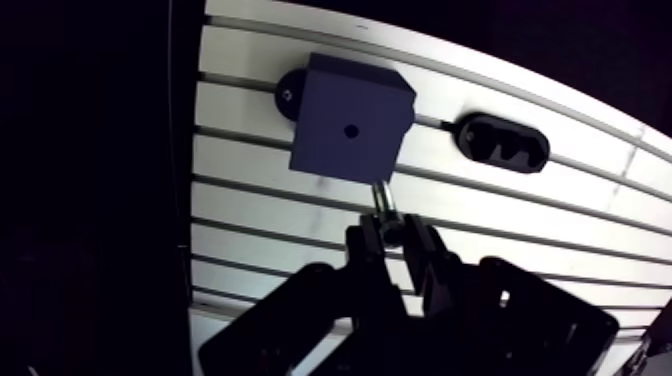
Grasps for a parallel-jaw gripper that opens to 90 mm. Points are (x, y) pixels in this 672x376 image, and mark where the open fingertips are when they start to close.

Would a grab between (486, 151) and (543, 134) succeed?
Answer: No

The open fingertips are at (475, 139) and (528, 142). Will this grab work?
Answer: No

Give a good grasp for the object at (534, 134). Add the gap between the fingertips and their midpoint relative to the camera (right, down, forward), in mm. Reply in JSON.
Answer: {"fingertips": [[501, 166], [512, 114]], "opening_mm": 53, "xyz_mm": [172, -47, 325]}

